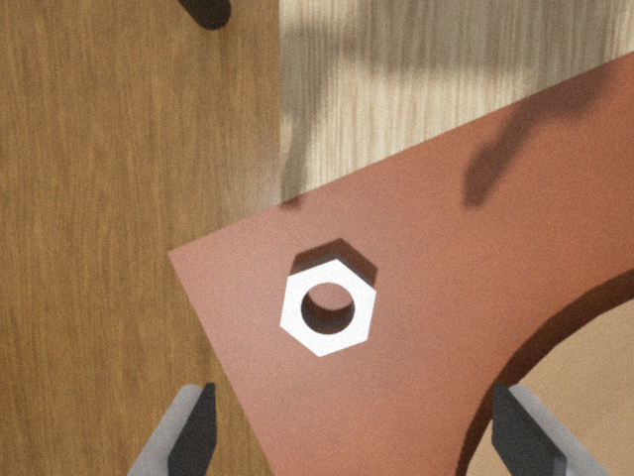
(1) I'd like the distance from the camera to the nut at pixel (333, 329). A rough figure will do. Spell it out.
Solution: nine inches
(2) I'd like the distance from the camera to the spot at (394, 337). A rough figure will do. Spell it out.
Solution: nine inches
(3) I'd like the distance from the camera to the spot at (228, 474). A rough figure will do. Spell it out.
Solution: fifty-one inches
(4) I'd like the distance from the camera to the spot at (154, 100). A rough figure will do. Spell it out.
Solution: forty-five inches
